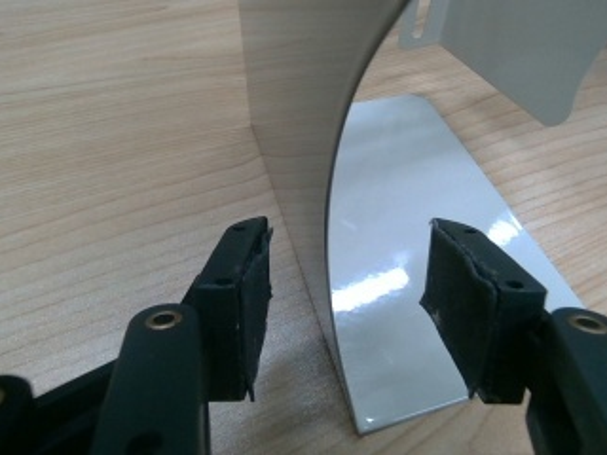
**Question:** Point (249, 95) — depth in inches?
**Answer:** approximately 6.8 inches

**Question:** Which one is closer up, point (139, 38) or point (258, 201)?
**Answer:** point (258, 201)

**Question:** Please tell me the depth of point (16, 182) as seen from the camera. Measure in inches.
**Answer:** approximately 6.4 inches

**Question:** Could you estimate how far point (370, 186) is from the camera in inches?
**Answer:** approximately 6.5 inches

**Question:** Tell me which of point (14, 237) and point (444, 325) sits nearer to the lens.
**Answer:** point (444, 325)

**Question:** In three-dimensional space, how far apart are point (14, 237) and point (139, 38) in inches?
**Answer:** approximately 5.6 inches

